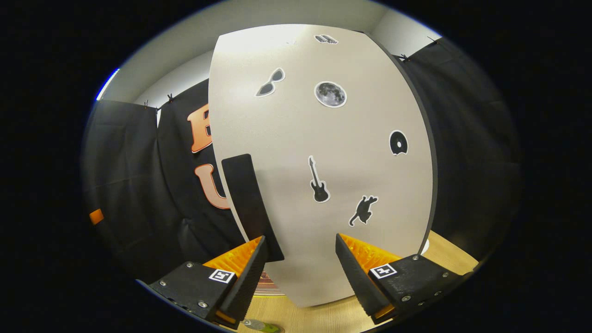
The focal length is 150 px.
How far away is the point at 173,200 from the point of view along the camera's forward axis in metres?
0.750

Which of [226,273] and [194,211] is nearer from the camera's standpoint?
[226,273]

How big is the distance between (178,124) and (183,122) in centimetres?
6.6

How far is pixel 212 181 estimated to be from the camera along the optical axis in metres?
0.814

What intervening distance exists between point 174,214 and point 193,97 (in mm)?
977

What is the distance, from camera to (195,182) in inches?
32.97

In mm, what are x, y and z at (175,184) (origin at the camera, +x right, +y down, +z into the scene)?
(-861, 120, 783)

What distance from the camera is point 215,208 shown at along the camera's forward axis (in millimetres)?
857

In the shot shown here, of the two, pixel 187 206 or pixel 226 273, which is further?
pixel 187 206

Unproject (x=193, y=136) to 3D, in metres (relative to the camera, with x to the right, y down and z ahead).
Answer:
(-0.690, -0.252, 0.790)

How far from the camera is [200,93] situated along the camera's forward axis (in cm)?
77.3

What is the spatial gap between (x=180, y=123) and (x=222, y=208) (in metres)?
0.770

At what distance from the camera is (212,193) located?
828 mm

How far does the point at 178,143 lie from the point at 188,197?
456mm

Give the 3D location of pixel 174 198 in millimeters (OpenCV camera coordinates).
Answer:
(-870, 232, 760)

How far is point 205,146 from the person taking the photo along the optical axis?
790 millimetres

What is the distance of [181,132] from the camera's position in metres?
0.792

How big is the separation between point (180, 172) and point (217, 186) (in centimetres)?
35.5

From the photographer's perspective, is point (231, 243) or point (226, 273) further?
point (231, 243)

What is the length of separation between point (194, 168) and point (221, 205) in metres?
0.341

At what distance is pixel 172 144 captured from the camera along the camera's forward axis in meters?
0.783
